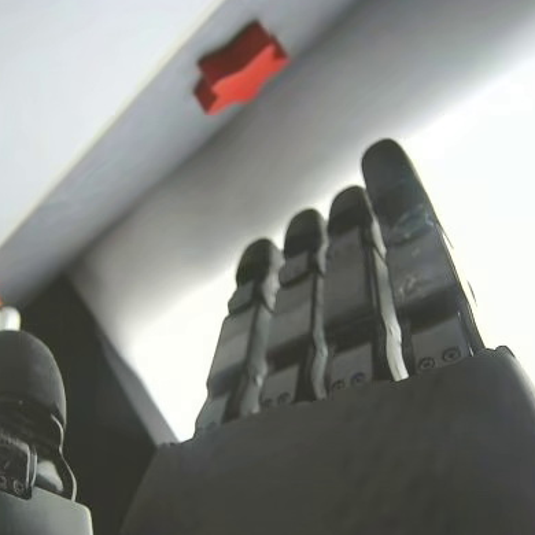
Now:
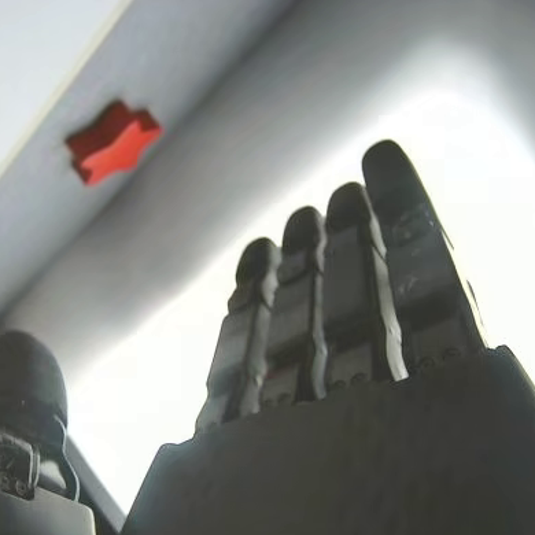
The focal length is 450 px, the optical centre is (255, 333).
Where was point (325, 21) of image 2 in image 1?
out of view
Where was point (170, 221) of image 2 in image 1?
[271, 162]
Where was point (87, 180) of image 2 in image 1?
[208, 108]
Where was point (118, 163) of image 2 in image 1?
[241, 92]
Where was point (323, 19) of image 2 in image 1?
out of view
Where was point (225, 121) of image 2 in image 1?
[345, 56]
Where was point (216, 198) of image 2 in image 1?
[323, 139]
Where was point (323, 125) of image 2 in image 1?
[452, 65]
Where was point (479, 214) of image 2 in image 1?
out of view
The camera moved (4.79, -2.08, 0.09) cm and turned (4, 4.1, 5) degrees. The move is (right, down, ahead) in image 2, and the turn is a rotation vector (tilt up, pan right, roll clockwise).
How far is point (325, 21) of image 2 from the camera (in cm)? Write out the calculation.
In image 1: out of view, so can't triangulate
Depth: about 30.5 cm
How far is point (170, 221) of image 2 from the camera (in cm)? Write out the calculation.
In image 1: (271, 162)
Lens distortion: small
Without the rotation = (271, 162) rotated by (-4, -4.1, -5) degrees = (226, 198)
Disparity in x = 226 - 170 = 56 px
Pixels from centre = 226 - 255 = -29 px
Depth = (focal length * move right - pixels from centre * move ahead) / disparity = (450 * 4.79 - (-29) * 0.09) / 56 = (2155.5 - (-2.61)) / 56 = 2158.11 / 56 = 38.5 cm
